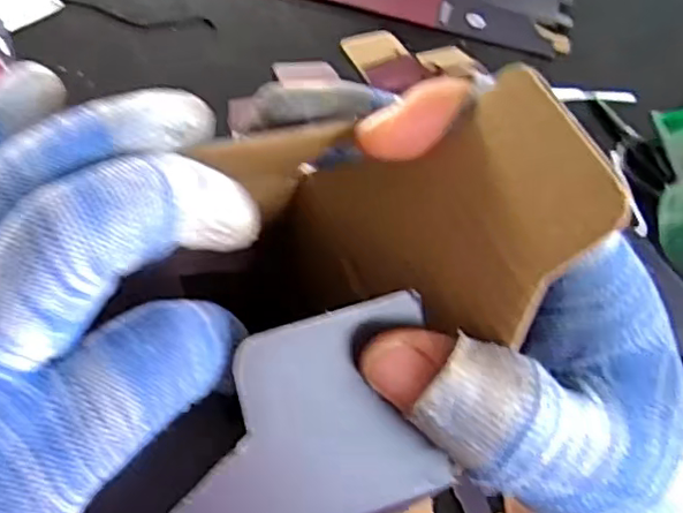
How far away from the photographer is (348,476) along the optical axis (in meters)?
0.169

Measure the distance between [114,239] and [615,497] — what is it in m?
0.130

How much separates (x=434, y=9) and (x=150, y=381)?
110.4 cm

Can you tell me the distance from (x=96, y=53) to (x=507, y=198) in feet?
3.225

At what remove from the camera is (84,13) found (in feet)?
3.297

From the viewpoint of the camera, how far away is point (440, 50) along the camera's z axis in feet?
3.560

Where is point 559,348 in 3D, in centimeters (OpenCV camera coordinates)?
(5.2, 2.2, 17.4)

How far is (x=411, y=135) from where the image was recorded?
0.534ft

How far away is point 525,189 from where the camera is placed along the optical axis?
0.153 metres

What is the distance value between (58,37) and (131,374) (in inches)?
39.51

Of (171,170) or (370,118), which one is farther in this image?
(370,118)

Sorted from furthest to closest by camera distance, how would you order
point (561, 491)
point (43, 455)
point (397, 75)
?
point (397, 75)
point (561, 491)
point (43, 455)

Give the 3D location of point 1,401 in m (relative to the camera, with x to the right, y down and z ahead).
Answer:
(-0.067, 0.029, 0.122)

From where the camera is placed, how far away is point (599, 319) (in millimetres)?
171

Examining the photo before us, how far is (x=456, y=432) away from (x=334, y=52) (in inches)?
38.63

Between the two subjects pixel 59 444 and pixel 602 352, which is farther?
pixel 602 352

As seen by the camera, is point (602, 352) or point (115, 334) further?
point (602, 352)

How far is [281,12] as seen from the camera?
3.540 ft

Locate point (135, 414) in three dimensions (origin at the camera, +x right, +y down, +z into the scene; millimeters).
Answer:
(-43, 33, 132)

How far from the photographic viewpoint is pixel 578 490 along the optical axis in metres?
0.163

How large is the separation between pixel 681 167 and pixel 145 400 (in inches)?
24.86

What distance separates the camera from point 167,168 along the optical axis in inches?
5.19

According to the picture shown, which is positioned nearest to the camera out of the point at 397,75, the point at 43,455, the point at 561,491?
the point at 43,455
